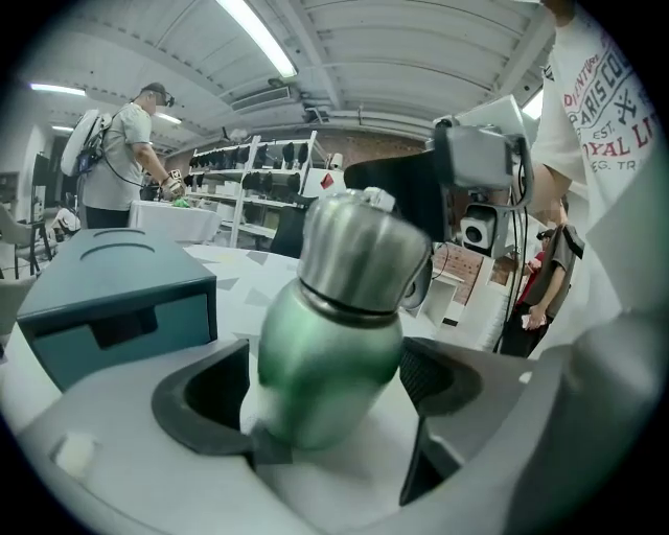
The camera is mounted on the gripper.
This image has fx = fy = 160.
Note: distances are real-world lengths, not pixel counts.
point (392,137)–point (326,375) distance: 294 cm
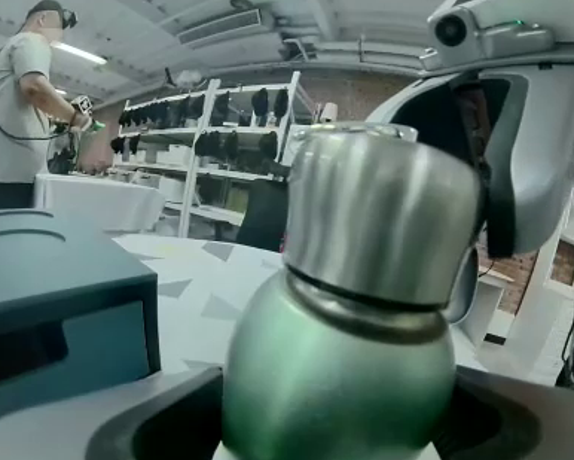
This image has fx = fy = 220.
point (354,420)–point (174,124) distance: 315 cm
